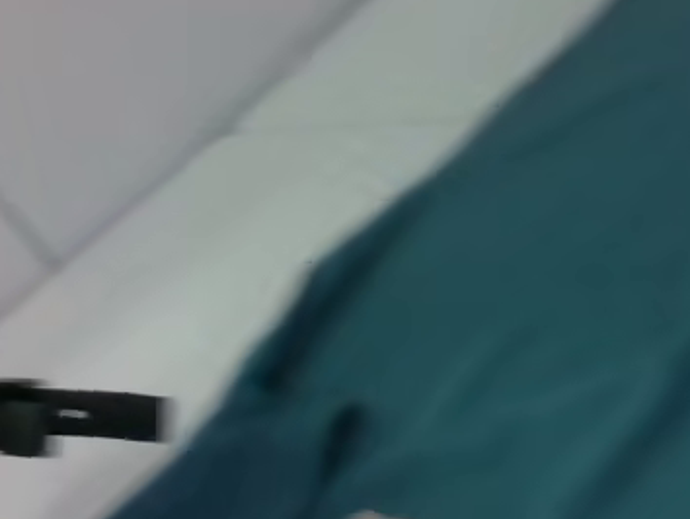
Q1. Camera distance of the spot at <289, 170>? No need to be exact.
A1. 87 centimetres

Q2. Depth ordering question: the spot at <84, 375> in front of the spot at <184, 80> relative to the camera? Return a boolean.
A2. True

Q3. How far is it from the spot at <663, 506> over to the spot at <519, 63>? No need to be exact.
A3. 45 centimetres

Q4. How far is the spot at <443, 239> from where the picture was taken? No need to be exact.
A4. 63 centimetres

